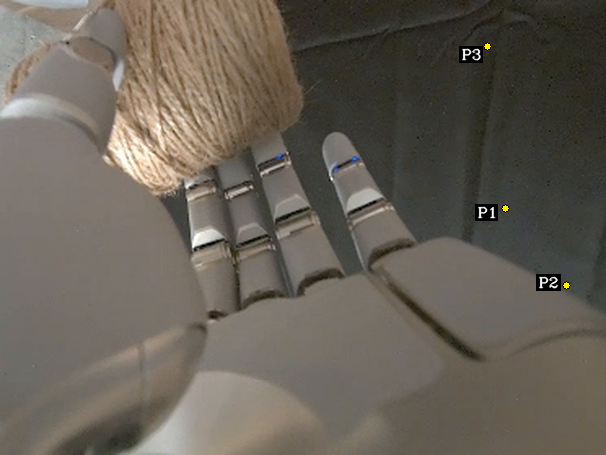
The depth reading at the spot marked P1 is 47.1 cm.
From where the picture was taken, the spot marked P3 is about 47.8 cm away.
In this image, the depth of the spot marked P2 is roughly 45.2 cm.
